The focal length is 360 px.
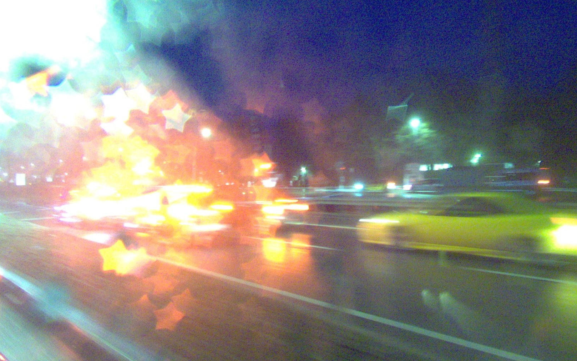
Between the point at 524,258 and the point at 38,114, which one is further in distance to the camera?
the point at 38,114

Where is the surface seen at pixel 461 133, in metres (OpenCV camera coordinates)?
(21.95, -5.80, 45.77)

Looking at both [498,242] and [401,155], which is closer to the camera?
[498,242]

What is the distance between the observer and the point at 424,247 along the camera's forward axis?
295 inches

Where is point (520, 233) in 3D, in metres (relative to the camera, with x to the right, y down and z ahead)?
(4.08, 0.91, 6.33)

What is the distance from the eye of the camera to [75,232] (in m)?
11.9

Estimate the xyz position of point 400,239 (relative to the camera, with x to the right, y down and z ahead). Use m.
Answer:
(2.48, 1.26, 7.89)

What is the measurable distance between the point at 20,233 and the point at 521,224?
13.0 m

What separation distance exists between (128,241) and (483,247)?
8669 mm

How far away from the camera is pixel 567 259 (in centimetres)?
592

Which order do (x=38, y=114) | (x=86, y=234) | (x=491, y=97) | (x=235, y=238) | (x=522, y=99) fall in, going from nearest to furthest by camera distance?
1. (x=235, y=238)
2. (x=86, y=234)
3. (x=491, y=97)
4. (x=38, y=114)
5. (x=522, y=99)

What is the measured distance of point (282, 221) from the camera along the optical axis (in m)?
11.3

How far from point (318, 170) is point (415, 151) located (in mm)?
17989

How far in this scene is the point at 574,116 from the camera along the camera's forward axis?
2129cm

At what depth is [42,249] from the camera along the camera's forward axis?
7965 millimetres

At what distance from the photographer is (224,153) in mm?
73502

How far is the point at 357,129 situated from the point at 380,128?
7376 millimetres

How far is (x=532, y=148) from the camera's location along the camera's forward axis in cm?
2280

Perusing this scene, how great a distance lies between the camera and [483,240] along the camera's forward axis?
6.73 metres

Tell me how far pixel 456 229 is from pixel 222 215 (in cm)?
544

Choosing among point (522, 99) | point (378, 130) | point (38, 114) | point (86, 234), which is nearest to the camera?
point (86, 234)

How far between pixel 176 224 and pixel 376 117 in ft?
152

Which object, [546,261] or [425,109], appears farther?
[425,109]
